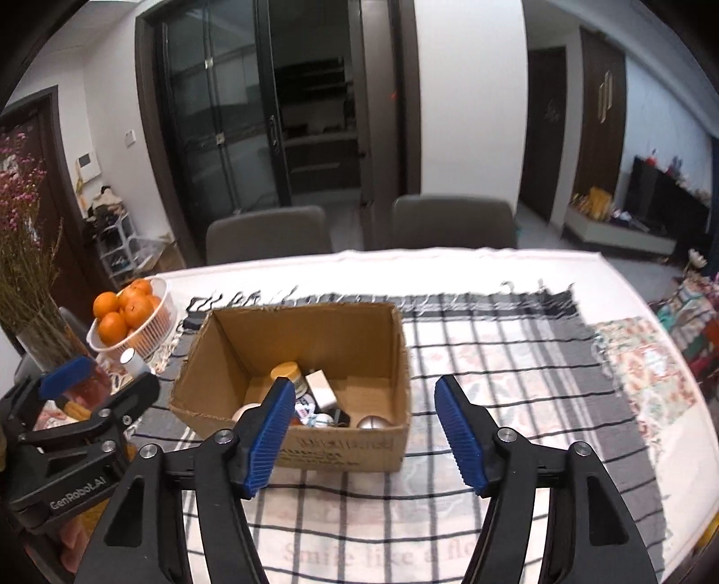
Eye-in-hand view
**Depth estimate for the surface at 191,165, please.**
1.282 metres.

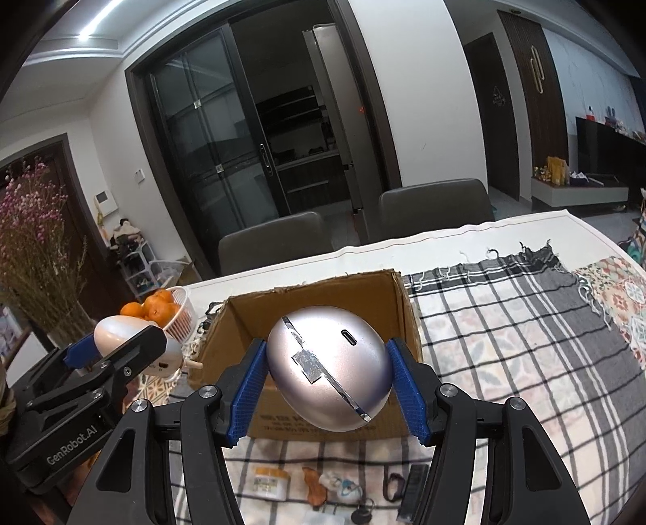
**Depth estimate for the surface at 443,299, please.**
0.420 metres.

